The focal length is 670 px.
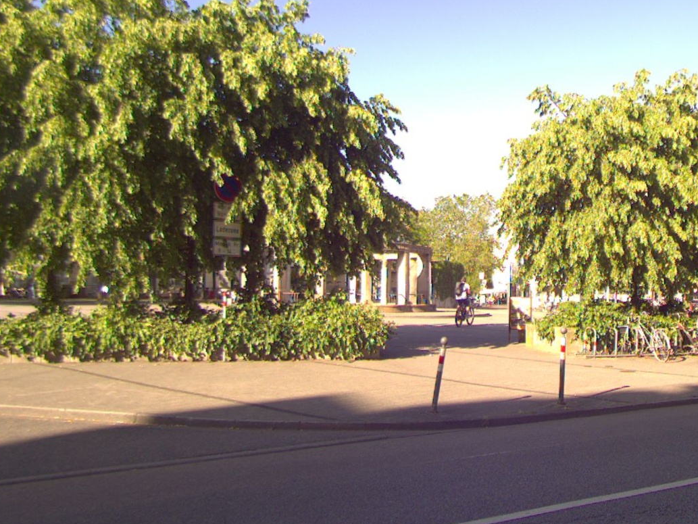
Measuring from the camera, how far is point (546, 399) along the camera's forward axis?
30.1ft

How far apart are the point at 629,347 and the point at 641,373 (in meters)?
3.74

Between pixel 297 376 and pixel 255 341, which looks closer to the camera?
pixel 297 376

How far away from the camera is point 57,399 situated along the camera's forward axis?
9.31 m

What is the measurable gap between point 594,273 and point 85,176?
10759 mm

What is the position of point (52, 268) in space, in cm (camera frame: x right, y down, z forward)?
(-547, 13, 1381)

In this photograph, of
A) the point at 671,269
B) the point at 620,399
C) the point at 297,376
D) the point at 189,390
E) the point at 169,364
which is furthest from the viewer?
the point at 671,269

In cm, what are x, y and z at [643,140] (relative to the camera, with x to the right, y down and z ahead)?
(714, -285, 1533)

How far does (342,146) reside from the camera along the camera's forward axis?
15044 millimetres

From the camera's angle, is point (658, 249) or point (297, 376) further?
point (658, 249)

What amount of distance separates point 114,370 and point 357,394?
4669 millimetres

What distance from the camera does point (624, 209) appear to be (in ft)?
50.3

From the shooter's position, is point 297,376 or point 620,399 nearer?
point 620,399

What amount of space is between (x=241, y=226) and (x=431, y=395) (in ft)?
30.0

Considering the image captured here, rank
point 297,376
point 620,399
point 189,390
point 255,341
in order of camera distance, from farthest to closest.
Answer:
point 255,341 > point 297,376 > point 189,390 > point 620,399

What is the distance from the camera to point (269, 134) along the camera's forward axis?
14.2 m

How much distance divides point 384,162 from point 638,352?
7341 mm

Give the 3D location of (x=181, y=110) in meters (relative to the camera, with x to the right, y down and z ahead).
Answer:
(-2.94, -2.62, 12.88)

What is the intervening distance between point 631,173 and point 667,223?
5.32 feet

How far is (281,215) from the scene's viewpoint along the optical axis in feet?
44.7

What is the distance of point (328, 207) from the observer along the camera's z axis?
46.3 ft

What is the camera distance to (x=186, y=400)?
9.28 m

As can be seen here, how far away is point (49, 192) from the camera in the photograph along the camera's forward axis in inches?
542
